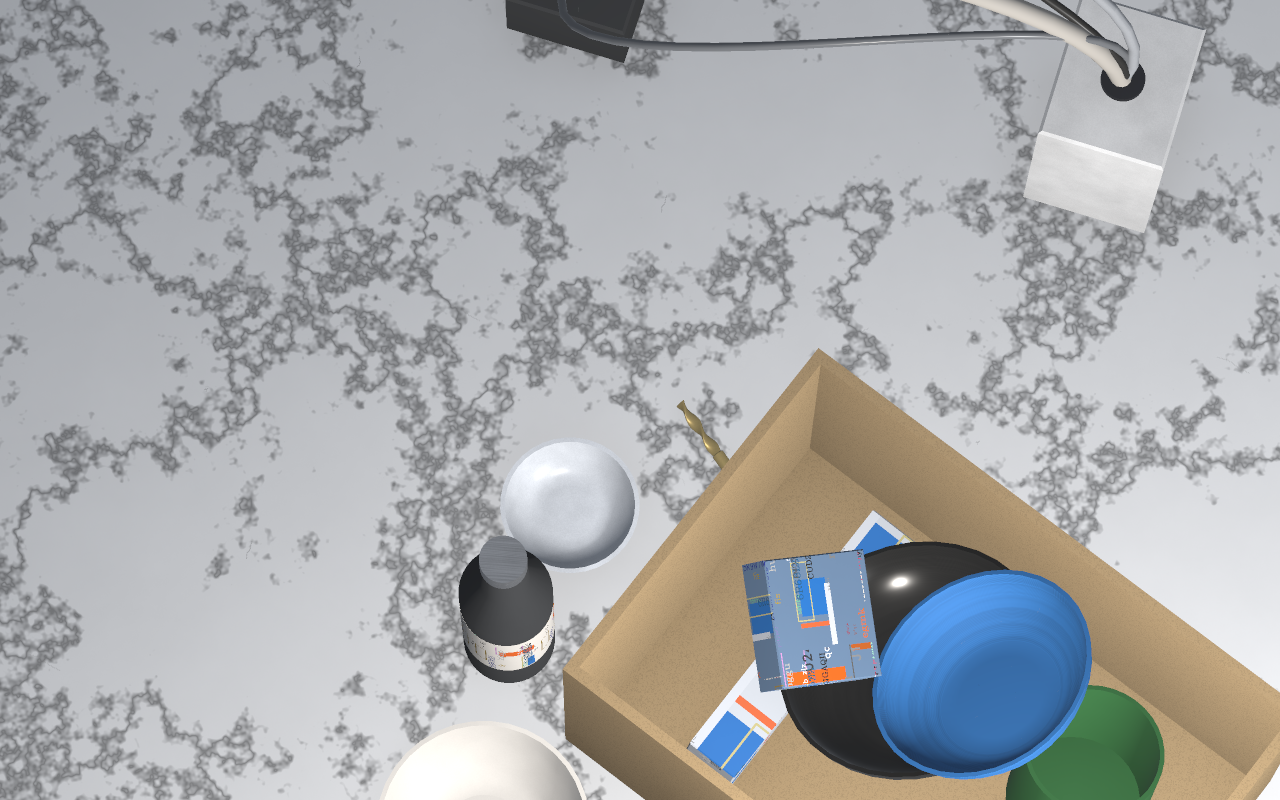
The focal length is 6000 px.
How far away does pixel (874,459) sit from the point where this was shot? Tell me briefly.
It's about 12.7 ft away.

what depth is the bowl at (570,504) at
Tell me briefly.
That's 13.0 ft.

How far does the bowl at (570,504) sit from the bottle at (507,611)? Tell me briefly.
Just about 0.7 ft.

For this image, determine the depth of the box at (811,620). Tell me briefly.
The camera is 12.2 ft from the box at (811,620).

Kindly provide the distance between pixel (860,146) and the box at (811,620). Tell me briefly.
Around 1.4 ft.

